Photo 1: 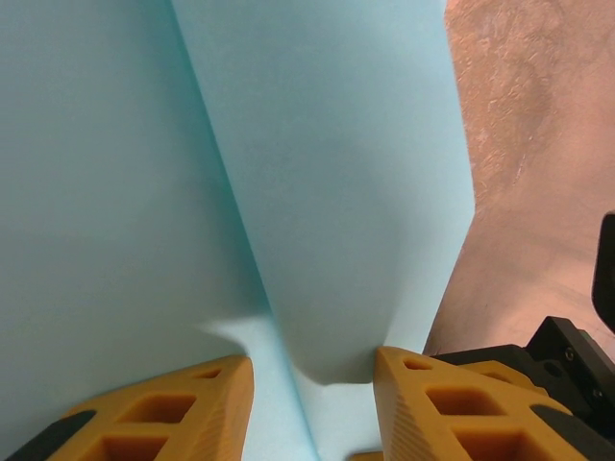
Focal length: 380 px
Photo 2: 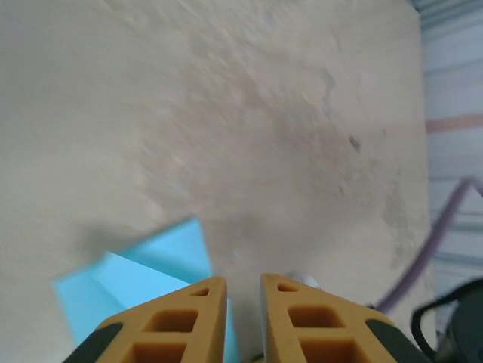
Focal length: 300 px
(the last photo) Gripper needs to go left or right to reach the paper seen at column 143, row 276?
left

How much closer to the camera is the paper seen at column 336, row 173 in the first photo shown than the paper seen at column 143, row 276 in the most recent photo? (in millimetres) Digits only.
113

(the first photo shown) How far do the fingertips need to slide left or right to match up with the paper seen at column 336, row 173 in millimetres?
right 6

